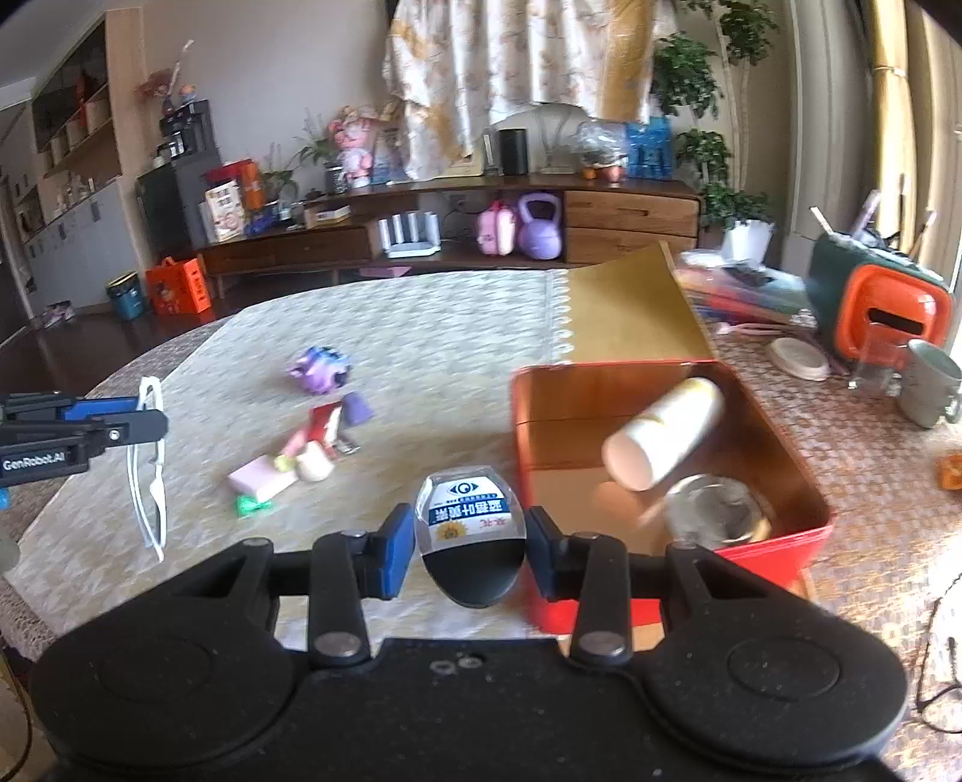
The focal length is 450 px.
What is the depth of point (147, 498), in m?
0.332
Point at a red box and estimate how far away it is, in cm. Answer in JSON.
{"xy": [566, 411], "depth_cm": 35.9}
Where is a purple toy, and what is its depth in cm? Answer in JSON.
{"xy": [322, 370], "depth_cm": 42.7}
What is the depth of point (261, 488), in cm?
31.9
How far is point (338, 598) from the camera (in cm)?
6.7
